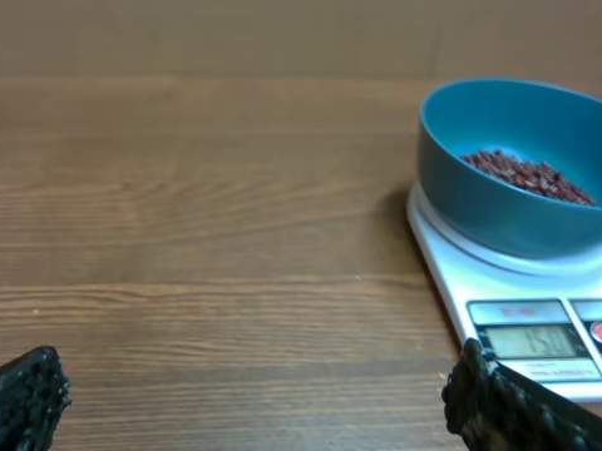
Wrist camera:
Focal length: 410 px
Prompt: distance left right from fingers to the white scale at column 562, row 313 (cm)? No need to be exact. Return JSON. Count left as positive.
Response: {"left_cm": -20}

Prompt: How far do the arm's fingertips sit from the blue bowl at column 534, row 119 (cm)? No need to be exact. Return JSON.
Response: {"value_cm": 37}

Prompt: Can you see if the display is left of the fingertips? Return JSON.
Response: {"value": false}

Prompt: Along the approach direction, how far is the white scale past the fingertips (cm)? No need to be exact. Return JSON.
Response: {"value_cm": 15}

